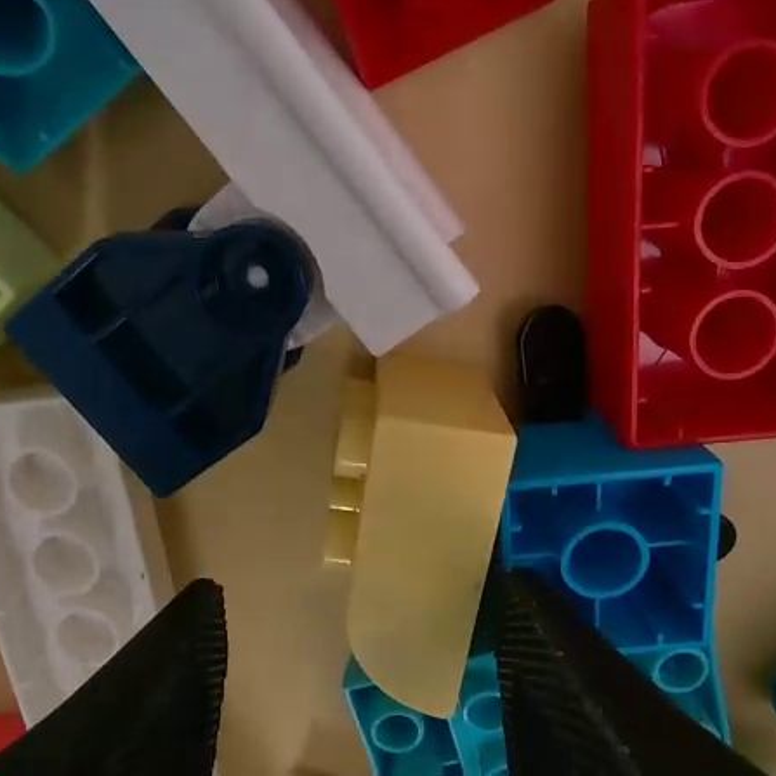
What direction, left or right, puts the gripper in line with the blue brick seen at (608, 552)?
A) right B) left
Answer: A
aim check on the white bar seen at (287, 136), tolerance 5 centimetres
A) Yes B) No
Answer: B
how far is the pale yellow sloped brick seen at (436, 506) off the gripper centerline, left or right?
Answer: 1.2 centimetres right
How far must the jaws travel forward to reach the level of the blue brick seen at (608, 552)?
Answer: 1.7 centimetres
